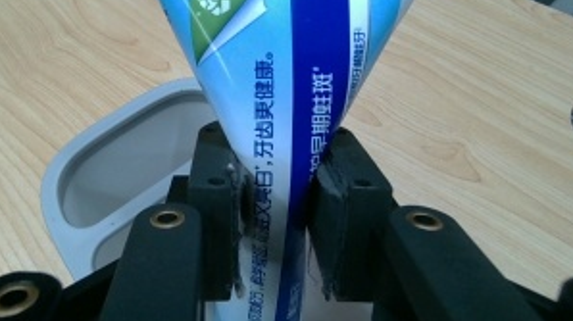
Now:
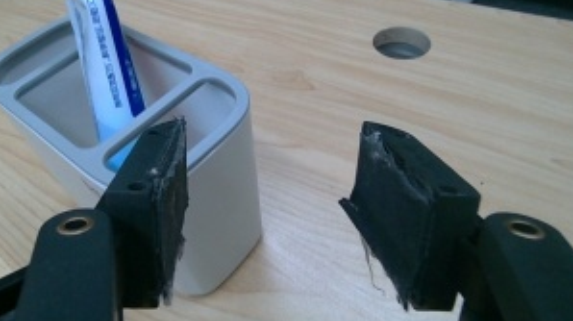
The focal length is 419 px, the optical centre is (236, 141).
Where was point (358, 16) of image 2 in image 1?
[550, 65]
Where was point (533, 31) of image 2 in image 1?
out of view
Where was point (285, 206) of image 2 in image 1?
out of view
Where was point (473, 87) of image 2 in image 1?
out of view
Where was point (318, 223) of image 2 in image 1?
out of view
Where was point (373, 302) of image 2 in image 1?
out of view
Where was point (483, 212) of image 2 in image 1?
out of view
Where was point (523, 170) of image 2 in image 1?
out of view
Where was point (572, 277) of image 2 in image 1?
on the gripper
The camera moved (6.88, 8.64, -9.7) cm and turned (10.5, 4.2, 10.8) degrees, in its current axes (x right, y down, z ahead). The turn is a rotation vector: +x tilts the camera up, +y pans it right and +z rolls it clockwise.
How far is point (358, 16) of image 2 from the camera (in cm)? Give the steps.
In image 1: (550, 65)
Lens distortion: small
Corrected for the turn = (550, 65) rotated by (-10.5, -4.2, -10.8) degrees = (486, 94)
Shift in x = 486 - 358 = 128 px
Pixels from centre = 486 - 236 = 250 px
Depth = (focal length × move right - pixels from centre × move ahead) / shift = (419 × 6.88 - 250 × (-9.7)) / 128 = (2882.72 - (-2425)) / 128 = 5307.72 / 128 = 41.5 cm
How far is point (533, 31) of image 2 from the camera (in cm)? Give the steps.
In image 1: out of view, so can't triangulate
Depth ≈ 36.1 cm
